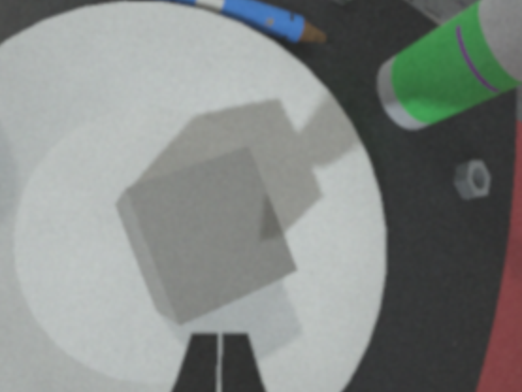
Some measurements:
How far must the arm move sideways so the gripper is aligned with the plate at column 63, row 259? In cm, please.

About 7.5 cm left.

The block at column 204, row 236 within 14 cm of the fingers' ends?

Yes.

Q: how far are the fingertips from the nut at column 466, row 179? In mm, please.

approx 244 mm

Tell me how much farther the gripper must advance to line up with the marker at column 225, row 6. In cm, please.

The marker at column 225, row 6 is 14.6 cm ahead.

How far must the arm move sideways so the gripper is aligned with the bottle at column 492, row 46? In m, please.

Estimate: 0.141 m right.

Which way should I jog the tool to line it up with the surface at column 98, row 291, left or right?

I'm going with left.

